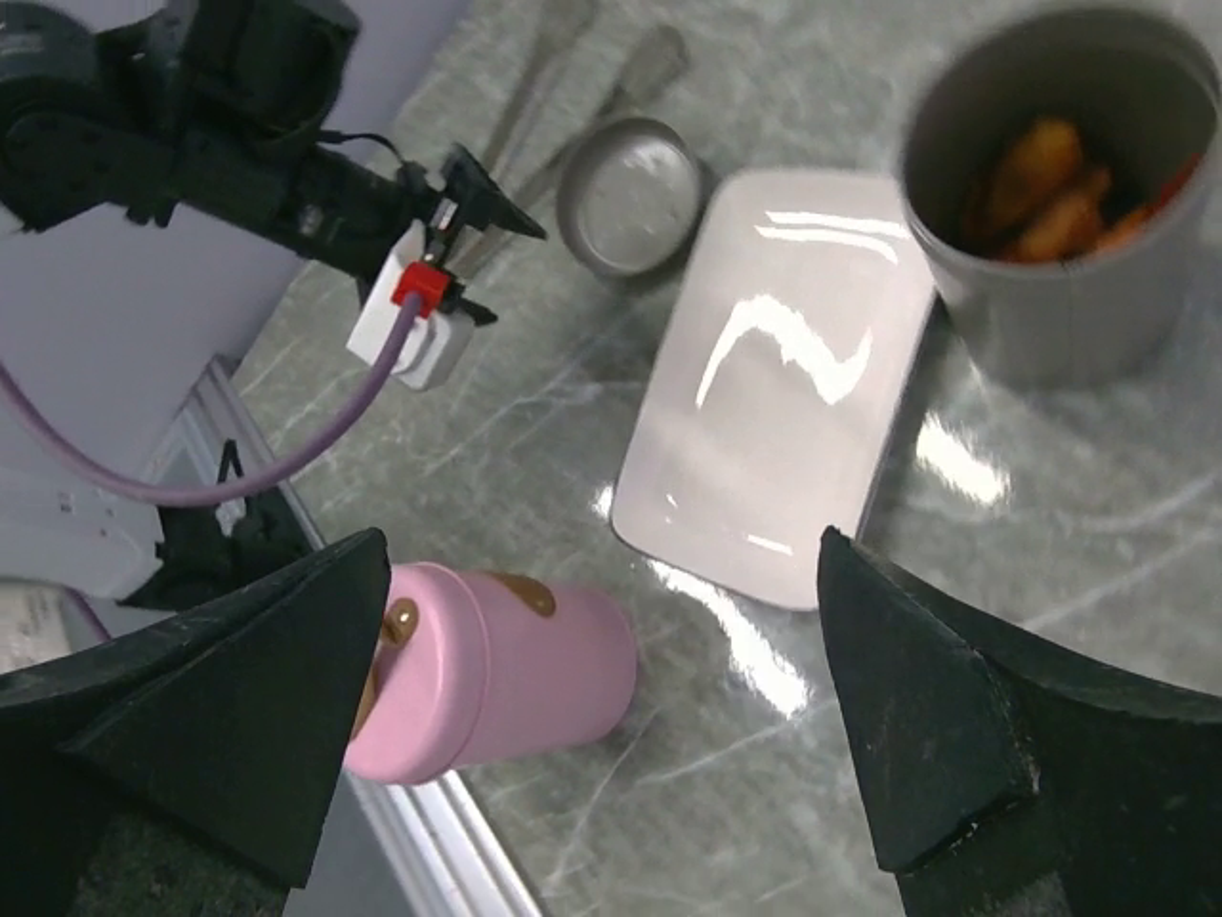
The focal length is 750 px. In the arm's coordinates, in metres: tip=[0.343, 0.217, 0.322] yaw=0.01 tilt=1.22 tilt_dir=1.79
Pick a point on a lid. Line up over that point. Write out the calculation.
Lid: pixel (787, 354)
Spot straight below the gripper: (905, 628)
Offset right in the image ≈ -0.048 m
Offset up in the image ≈ 0.162 m
Image right, in the arm's axes = (cos(yaw), sin(yaw)) = (cos(0.01), sin(0.01)) = (1.000, 0.010)
Image up, in the arm's axes = (-sin(yaw), cos(yaw)) = (-0.010, 1.000)
Move = offset right × image right + offset up × image up = -0.048 × (1.000, 0.010) + 0.162 × (-0.010, 1.000) = (-0.050, 0.162) m
New position = tip + move = (0.343, 0.217) + (-0.050, 0.162) = (0.293, 0.379) m
Length of the move = √((-0.050)² + 0.162²) = 0.170 m
Lined up to begin with (within 0.02 m)? 0.170 ≥ 0.02, so no
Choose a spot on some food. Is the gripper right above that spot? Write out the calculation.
Food: pixel (1033, 211)
Spot straight below the gripper: (905, 628)
Offset right in the image ≈ 0.091 m
Offset up in the image ≈ 0.185 m
Image right, in the arm's axes = (cos(yaw), sin(yaw)) = (cos(0.01), sin(0.01)) = (1.000, 0.010)
Image up, in the arm's axes = (-sin(yaw), cos(yaw)) = (-0.010, 1.000)
Move = offset right × image right + offset up × image up = 0.091 × (1.000, 0.010) + 0.185 × (-0.010, 1.000) = (0.089, 0.186) m
New position = tip + move = (0.343, 0.217) + (0.089, 0.186) = (0.432, 0.403) m
Length of the move = √(0.089² + 0.186²) = 0.206 m
Lined up (within 0.02 m)? 0.206 ≥ 0.02, so no
